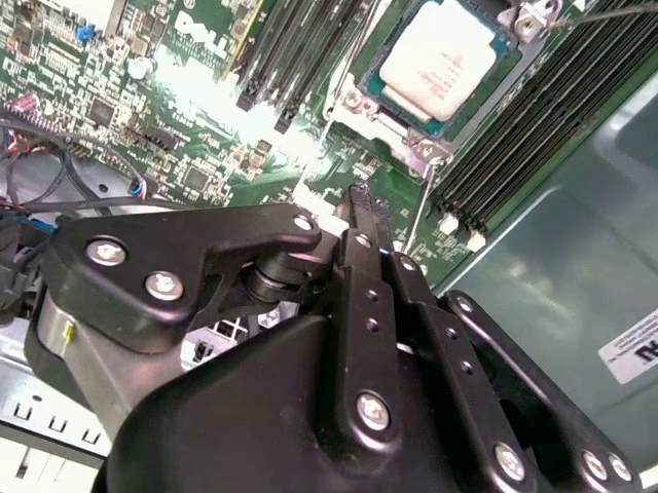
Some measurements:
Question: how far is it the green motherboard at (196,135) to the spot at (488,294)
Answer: 181 millimeters.

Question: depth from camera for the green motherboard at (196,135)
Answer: 219 millimeters.

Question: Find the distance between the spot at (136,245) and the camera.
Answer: 74 millimeters.

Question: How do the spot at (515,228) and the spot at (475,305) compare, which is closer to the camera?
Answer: The spot at (475,305).

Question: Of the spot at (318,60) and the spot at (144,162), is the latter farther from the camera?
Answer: Yes.

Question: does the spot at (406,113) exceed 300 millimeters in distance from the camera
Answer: No.

